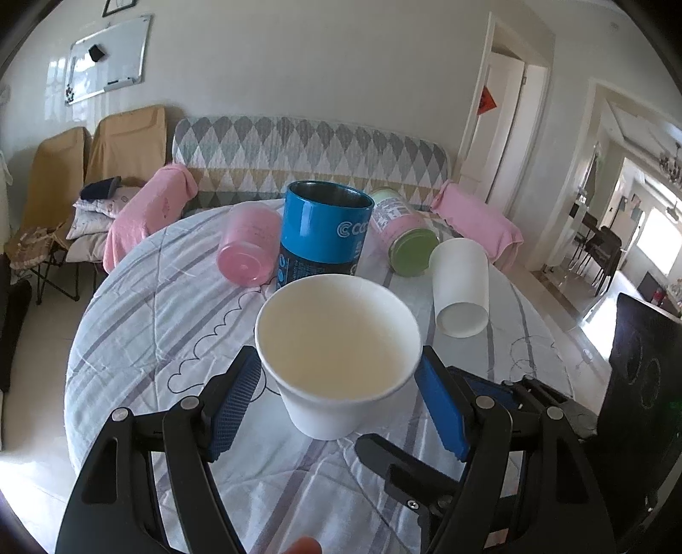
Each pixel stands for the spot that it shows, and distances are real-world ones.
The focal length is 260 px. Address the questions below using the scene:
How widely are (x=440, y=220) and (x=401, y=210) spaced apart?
1.24m

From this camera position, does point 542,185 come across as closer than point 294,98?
No

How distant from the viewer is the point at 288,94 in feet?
3.61

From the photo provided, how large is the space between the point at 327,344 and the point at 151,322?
0.16 metres

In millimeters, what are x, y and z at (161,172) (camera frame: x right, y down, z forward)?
(-750, -466, 883)

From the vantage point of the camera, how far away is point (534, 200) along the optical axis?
190.2cm

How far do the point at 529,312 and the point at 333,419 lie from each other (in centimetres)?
31.6

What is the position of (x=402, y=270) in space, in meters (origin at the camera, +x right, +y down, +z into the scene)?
(0.076, -0.011, 0.293)

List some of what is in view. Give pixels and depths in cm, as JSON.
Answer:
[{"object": "white paper cup", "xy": [336, 353], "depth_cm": 11.6}, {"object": "green lid", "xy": [408, 237], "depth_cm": 26.9}, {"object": "blue CoolTowel can", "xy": [323, 235], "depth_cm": 16.8}, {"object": "round table", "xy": [127, 341], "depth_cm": 16.1}, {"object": "pink cup", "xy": [249, 245], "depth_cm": 21.5}, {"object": "sofa", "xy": [307, 149], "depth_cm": 114.7}]

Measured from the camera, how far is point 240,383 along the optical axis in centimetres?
8.8

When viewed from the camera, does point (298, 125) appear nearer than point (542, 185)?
Yes

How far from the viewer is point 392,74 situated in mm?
1150

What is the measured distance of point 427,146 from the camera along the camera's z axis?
1374mm

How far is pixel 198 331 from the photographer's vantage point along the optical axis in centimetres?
18.9

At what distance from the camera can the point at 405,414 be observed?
16.4 centimetres

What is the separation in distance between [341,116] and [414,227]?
4.277 feet

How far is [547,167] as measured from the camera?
66.40 inches

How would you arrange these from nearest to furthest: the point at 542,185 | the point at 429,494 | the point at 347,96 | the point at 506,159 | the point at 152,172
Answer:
the point at 429,494 → the point at 152,172 → the point at 347,96 → the point at 542,185 → the point at 506,159
